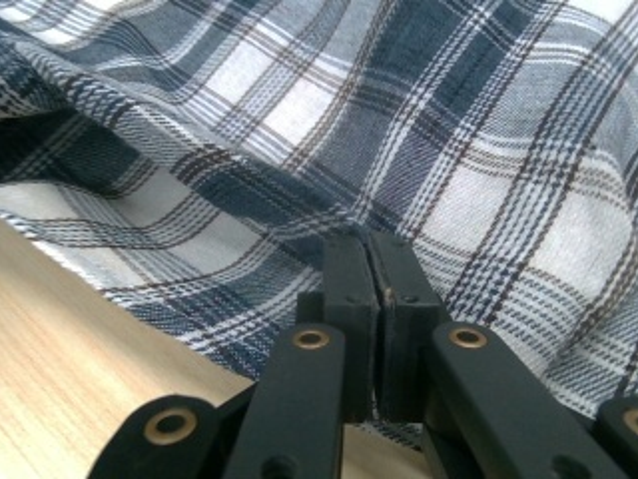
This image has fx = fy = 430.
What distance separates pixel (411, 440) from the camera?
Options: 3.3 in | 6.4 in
3.3 in
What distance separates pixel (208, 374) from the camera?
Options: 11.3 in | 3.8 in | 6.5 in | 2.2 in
3.8 in
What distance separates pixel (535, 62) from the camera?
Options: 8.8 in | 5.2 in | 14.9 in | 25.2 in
5.2 in
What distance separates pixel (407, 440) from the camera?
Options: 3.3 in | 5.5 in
3.3 in
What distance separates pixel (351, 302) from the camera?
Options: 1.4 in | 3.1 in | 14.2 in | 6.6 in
3.1 in
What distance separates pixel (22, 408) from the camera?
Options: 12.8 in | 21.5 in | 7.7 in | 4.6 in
4.6 in
